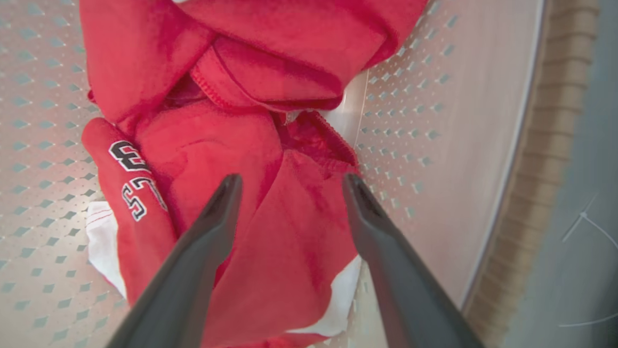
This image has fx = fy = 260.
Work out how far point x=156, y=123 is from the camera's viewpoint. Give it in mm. Roughly 152 mm
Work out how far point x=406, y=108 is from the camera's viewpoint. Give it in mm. Roughly 133 mm
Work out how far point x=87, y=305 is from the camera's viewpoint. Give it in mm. Roughly 152 mm
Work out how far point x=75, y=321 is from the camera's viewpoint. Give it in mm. Roughly 141 mm
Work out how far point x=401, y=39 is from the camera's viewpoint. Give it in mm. Roughly 129 mm
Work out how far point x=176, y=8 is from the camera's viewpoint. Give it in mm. Roughly 109 mm
